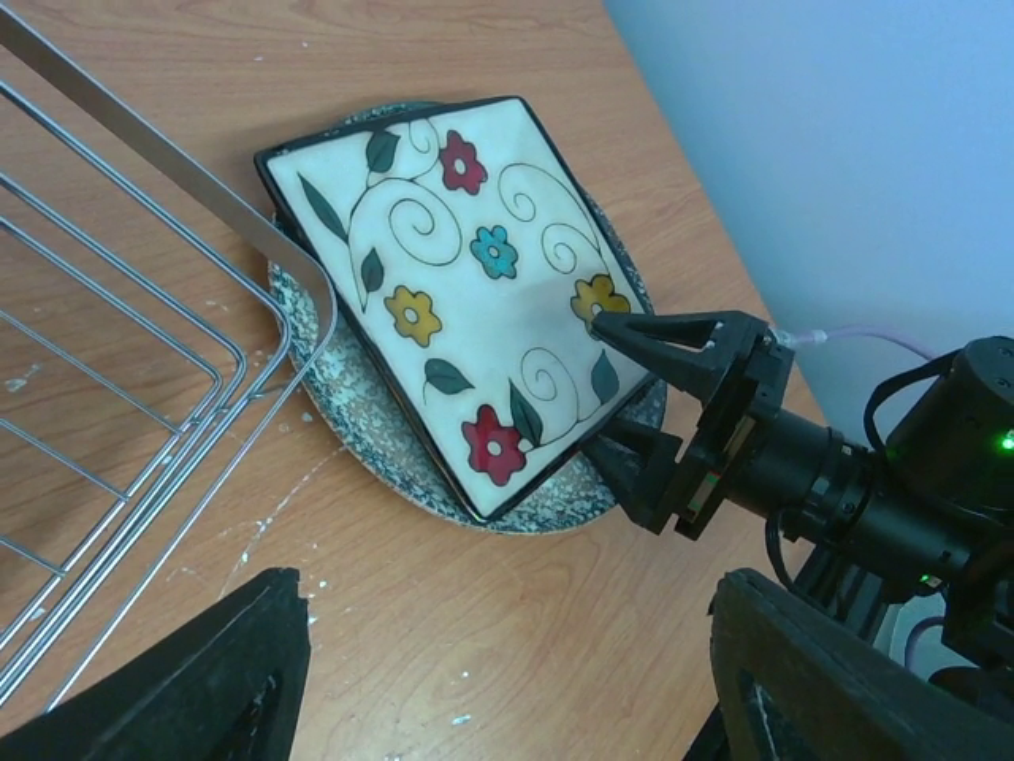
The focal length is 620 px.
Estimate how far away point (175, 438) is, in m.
0.243
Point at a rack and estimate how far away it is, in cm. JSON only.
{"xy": [184, 347], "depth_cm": 26.8}
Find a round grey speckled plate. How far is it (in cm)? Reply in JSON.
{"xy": [350, 395], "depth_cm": 30.2}
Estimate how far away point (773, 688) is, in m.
0.074
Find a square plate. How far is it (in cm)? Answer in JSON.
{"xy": [449, 222], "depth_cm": 36.2}
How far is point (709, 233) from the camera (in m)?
0.585
